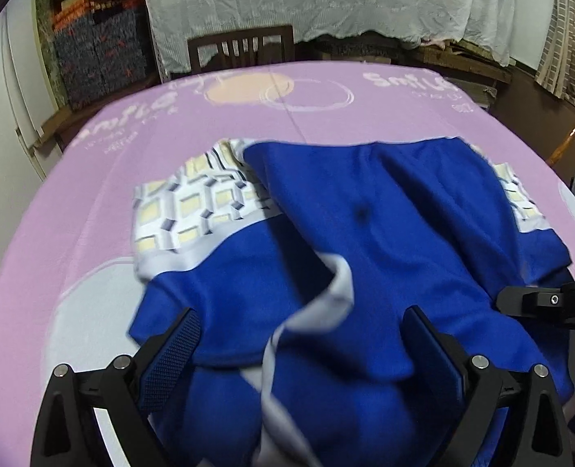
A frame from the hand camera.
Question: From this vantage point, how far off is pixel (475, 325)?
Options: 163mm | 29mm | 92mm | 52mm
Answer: 92mm

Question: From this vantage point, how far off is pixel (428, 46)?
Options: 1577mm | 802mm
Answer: 802mm

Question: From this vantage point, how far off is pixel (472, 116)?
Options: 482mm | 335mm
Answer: 335mm

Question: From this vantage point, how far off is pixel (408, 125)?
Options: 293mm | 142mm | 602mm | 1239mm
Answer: 293mm

